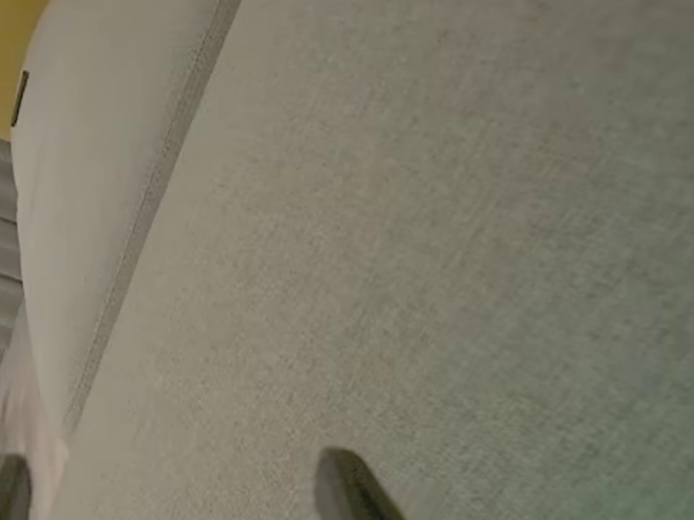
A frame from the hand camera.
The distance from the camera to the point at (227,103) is 0.355 meters.
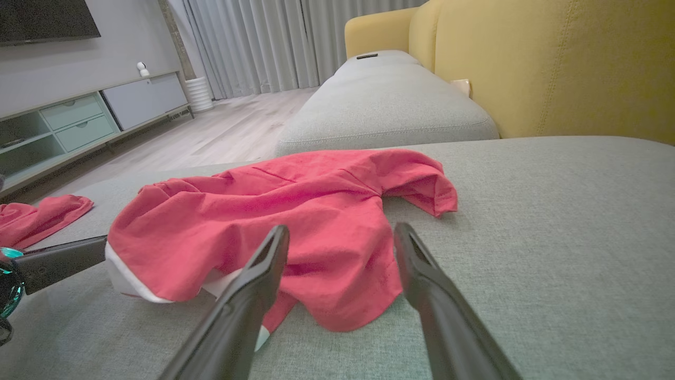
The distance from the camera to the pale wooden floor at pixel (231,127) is 2.322 meters.
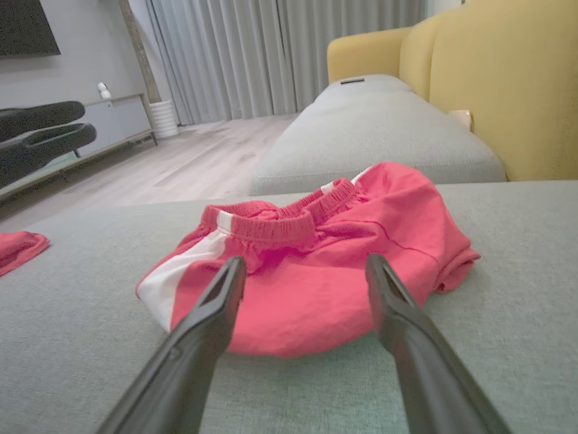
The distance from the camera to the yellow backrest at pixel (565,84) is 0.456 meters.
